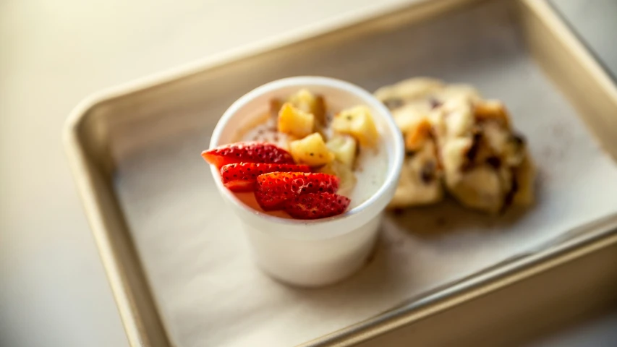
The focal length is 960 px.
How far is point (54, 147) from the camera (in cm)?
55.2
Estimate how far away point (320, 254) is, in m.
0.469
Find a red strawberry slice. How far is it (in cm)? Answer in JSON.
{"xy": [247, 154], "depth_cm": 44.5}
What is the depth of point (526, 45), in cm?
57.2
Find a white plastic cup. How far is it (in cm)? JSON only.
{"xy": [320, 236], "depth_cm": 44.7}
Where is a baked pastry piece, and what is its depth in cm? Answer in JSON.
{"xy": [458, 147], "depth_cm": 49.9}
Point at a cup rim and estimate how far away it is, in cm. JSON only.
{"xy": [304, 83], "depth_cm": 48.3}
